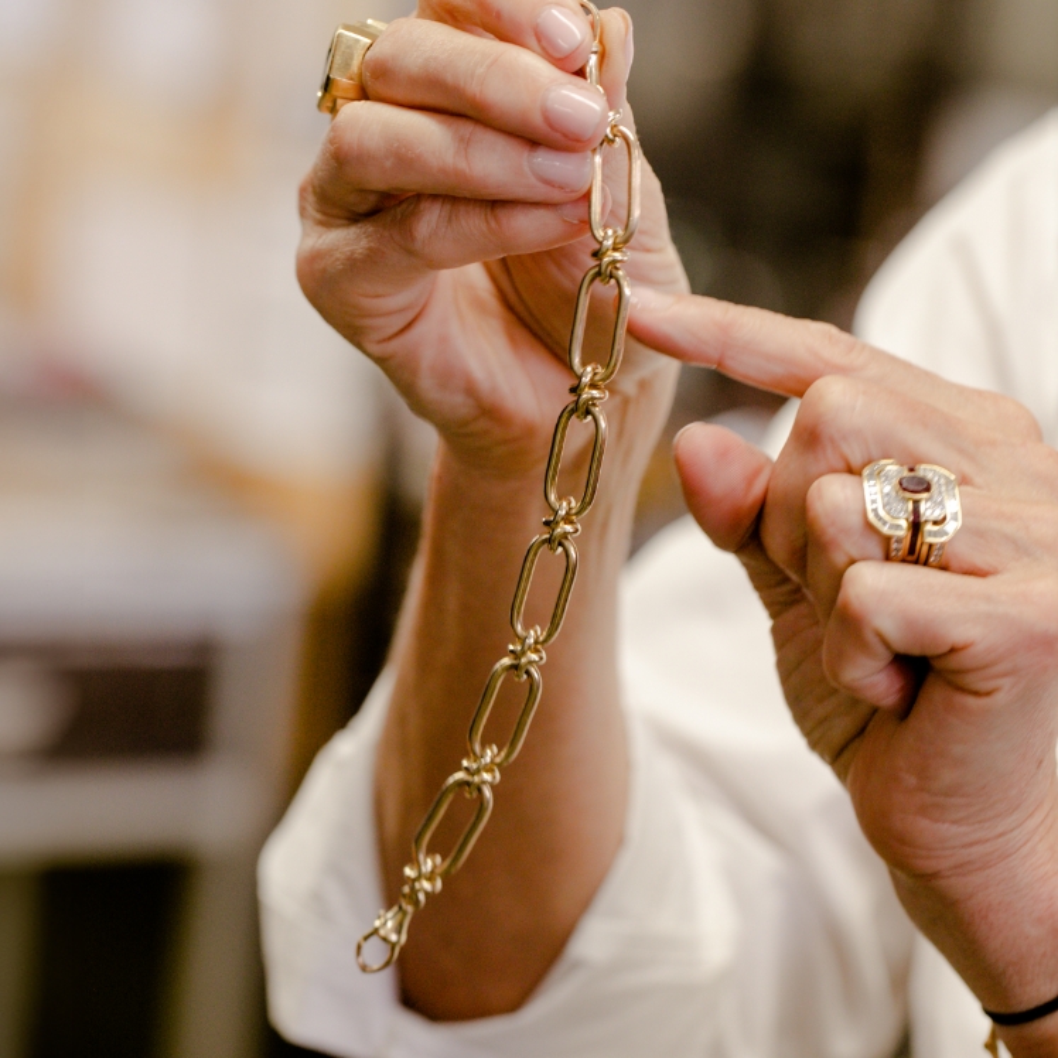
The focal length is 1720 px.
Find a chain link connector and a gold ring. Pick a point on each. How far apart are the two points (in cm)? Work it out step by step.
Chain link connector: at (630, 191), depth ≈ 29.4 cm
Gold ring: at (913, 508), depth ≈ 29.9 cm
Difference across the image ≈ 7.3 cm
Depth difference = 29.9 - 29.4 = 0.5 cm
Total distance = √(difference across the image² + depth difference²) = √(7.3² + 0.5²) = 7.3 cm
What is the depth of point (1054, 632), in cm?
29.6
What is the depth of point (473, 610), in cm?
38.7
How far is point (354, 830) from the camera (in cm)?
42.8
